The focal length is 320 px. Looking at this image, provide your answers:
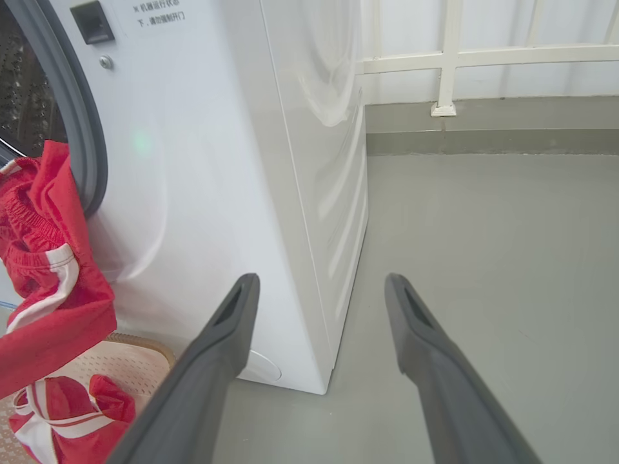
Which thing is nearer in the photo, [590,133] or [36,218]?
[36,218]

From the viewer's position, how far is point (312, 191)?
0.295 meters

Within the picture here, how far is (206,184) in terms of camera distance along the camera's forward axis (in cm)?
21.8

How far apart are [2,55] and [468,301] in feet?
2.678

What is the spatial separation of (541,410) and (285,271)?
376mm

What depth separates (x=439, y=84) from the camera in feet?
2.817

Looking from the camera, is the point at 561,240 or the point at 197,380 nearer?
the point at 197,380

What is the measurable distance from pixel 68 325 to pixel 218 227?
20.0cm

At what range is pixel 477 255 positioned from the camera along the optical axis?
0.590m

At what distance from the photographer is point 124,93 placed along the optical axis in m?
0.206

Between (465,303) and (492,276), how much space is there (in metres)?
0.084

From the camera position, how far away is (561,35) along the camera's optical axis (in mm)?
755

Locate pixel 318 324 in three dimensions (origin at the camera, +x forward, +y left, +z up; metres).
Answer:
(0.352, -0.010, -0.103)

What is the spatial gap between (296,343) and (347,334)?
0.190 metres

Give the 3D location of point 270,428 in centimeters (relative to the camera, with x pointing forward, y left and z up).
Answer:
(41.4, 5.2, -25.9)

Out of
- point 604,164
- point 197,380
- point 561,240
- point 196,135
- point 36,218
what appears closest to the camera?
point 197,380

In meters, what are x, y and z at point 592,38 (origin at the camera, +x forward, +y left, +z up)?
(0.741, -0.697, 0.479)

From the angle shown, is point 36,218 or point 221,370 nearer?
point 221,370

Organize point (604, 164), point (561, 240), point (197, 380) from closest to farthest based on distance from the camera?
point (197, 380), point (561, 240), point (604, 164)

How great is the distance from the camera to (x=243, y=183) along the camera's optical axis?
8.23 inches

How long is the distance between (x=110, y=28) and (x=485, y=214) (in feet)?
2.305

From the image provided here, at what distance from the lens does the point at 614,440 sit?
1.115ft

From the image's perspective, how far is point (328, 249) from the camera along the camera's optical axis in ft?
1.208
